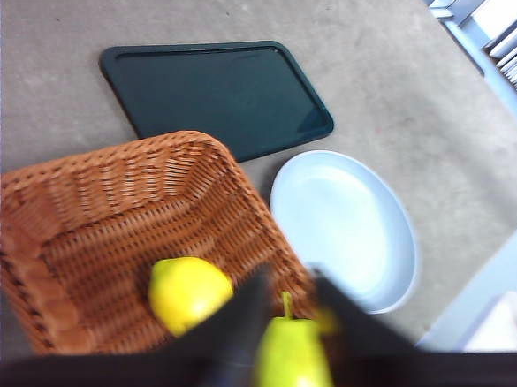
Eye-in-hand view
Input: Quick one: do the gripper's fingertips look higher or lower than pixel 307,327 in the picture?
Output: higher
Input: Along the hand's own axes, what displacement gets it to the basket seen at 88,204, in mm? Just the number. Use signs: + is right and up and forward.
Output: [-160, -48, 184]
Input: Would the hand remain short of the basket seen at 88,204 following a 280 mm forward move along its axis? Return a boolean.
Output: false
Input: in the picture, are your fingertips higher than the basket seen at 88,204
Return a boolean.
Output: false
